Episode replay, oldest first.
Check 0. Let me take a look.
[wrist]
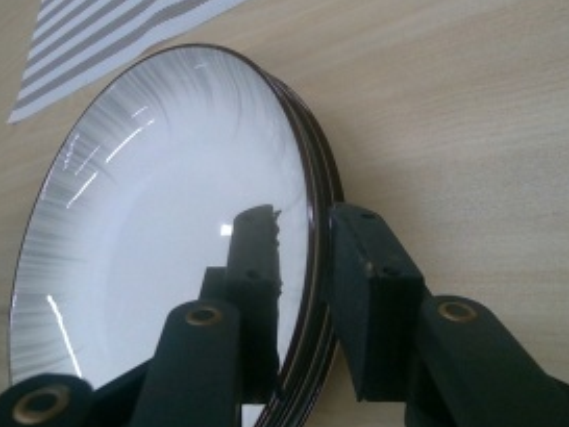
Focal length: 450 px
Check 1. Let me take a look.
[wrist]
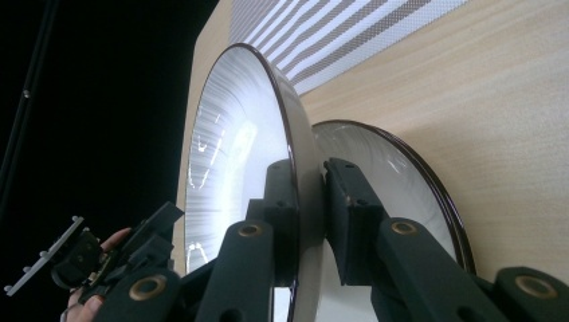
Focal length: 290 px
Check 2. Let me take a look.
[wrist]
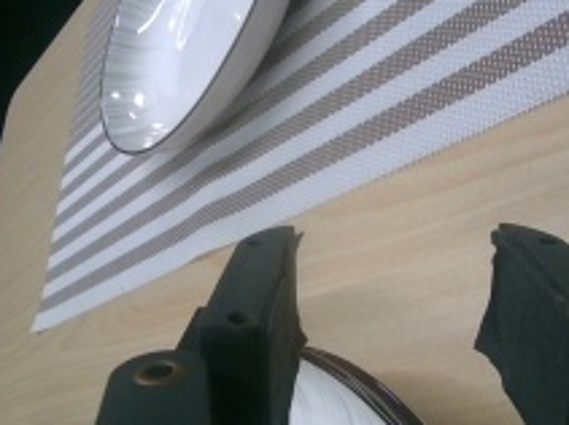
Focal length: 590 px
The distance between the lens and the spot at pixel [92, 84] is 504 millimeters.
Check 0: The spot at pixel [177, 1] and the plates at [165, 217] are 158 millimeters apart.
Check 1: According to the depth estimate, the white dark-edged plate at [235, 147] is 219 millimeters from the camera.
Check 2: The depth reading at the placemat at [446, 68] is 201 millimeters.
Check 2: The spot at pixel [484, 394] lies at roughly 159 millimeters from the camera.
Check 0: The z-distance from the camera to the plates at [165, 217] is 226 millimeters.
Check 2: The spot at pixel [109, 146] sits 435 millimeters from the camera.
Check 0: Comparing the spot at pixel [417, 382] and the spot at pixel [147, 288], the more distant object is the spot at pixel [147, 288].
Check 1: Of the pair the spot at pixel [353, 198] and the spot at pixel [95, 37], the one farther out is the spot at pixel [95, 37].
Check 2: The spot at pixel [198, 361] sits 72 millimeters from the camera.
